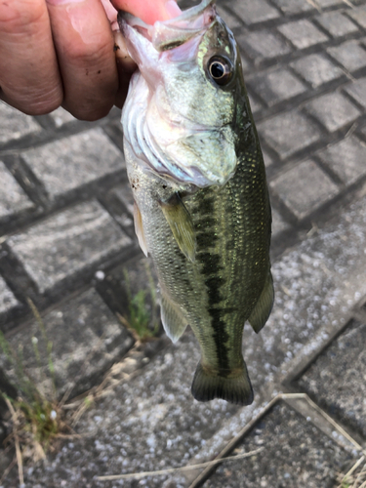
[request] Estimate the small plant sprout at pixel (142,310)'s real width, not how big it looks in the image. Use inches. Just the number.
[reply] 2.4
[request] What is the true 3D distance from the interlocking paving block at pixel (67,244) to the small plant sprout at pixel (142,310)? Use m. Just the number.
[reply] 0.196
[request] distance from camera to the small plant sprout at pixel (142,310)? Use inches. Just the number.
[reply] 38.2
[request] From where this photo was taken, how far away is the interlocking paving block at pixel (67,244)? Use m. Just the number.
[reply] 1.072
